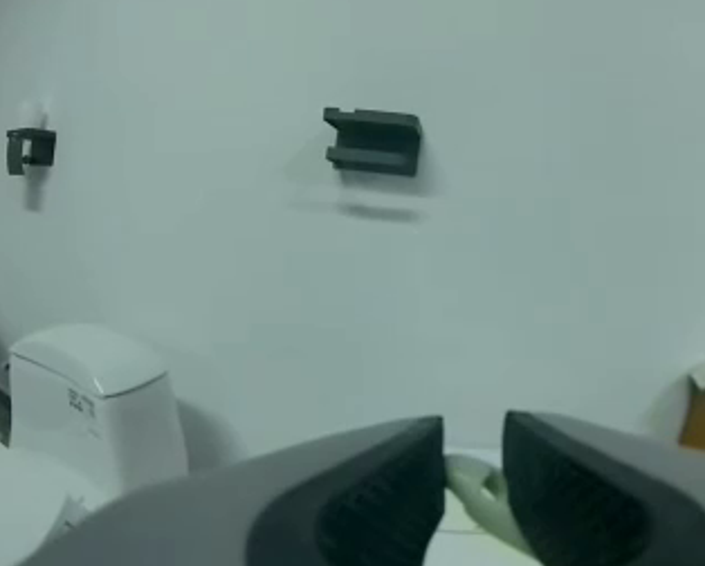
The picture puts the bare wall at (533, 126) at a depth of 546 millimeters.
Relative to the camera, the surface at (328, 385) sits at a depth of 772 millimeters.
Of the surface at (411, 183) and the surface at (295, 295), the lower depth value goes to the surface at (411, 183).
